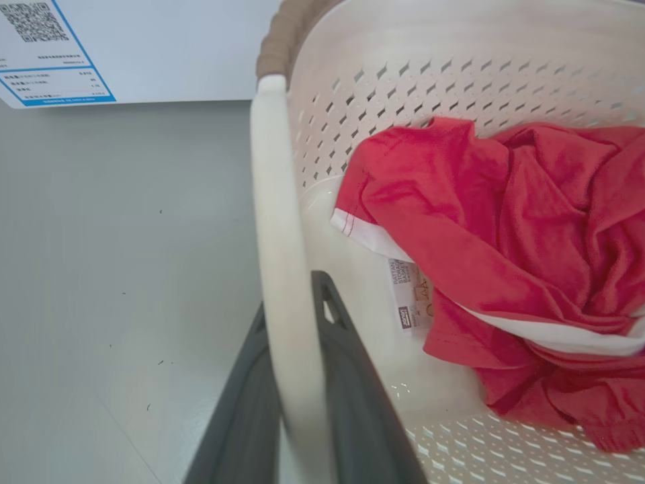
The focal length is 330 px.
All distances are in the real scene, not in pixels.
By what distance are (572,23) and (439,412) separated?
23.3cm

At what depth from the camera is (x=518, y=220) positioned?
213mm

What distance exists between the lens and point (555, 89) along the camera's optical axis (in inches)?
8.44

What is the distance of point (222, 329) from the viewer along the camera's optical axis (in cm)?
23.2

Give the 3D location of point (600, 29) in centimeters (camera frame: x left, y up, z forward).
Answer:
(-15.0, 11.5, 18.3)

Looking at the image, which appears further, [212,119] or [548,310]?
[212,119]

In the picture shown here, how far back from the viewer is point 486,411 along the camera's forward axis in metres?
0.206

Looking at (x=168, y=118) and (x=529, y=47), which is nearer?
(x=529, y=47)

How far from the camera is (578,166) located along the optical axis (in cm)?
21.1

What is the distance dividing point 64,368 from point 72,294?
0.049 metres

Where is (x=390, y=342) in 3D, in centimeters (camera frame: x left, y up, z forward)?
(-4.6, -6.8, 22.6)

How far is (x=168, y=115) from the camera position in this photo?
0.256m

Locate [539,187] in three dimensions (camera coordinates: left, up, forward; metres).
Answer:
(-0.135, 0.034, 0.213)

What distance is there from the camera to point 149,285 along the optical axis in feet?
0.751

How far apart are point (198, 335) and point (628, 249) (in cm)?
27.3

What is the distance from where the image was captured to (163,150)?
250mm

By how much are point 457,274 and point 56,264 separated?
265 millimetres

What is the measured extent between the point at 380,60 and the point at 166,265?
0.189 metres

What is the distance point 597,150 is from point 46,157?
373 millimetres

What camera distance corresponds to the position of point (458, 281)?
0.649 feet
